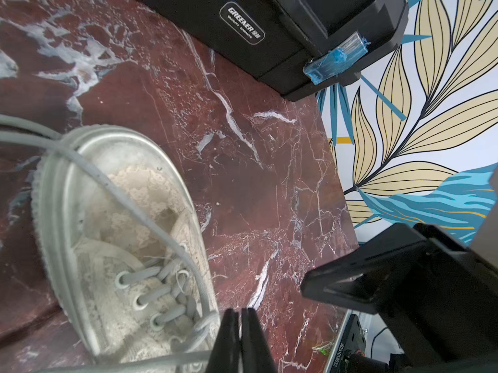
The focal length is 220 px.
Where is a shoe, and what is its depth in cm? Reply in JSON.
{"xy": [124, 285], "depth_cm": 12.4}
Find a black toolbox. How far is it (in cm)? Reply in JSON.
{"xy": [268, 35], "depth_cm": 25.2}
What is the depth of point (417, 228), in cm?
15.0
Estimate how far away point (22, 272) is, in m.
0.130
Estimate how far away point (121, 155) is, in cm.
13.0
